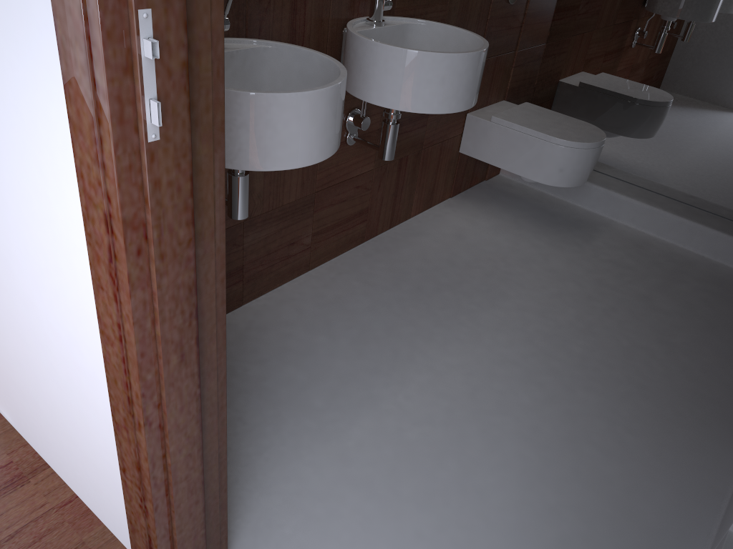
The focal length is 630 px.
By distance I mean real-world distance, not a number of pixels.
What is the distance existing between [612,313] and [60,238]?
6.30 ft

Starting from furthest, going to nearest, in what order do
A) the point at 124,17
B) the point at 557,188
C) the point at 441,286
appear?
1. the point at 557,188
2. the point at 441,286
3. the point at 124,17

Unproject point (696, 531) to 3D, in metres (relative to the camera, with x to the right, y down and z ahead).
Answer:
(0.81, 0.63, 1.55)

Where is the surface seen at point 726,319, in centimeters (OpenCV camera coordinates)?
(134, 17, 236)

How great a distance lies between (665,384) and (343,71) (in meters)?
1.40

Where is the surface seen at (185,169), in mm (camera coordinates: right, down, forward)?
(-213, -123, 748)

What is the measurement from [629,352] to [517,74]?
1436mm

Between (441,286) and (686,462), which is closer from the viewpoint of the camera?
(686,462)

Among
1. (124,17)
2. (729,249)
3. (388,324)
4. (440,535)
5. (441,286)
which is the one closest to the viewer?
(124,17)

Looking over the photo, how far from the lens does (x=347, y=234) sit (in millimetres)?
2396

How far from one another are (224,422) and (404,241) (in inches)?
62.0

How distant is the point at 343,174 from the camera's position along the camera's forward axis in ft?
7.26

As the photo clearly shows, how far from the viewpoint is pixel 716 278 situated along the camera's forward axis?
261 centimetres

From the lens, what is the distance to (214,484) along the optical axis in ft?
3.77

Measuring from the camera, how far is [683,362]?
2.11m

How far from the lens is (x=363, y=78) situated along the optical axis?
1.76 m

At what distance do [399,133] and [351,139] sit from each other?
1.01 feet

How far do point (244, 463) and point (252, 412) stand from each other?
0.17 m

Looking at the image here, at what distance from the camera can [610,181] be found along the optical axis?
9.92 ft

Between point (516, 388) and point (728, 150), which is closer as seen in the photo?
point (516, 388)

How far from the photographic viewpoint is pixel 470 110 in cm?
273

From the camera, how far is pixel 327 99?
1.33m

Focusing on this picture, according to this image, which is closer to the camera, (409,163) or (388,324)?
(388,324)
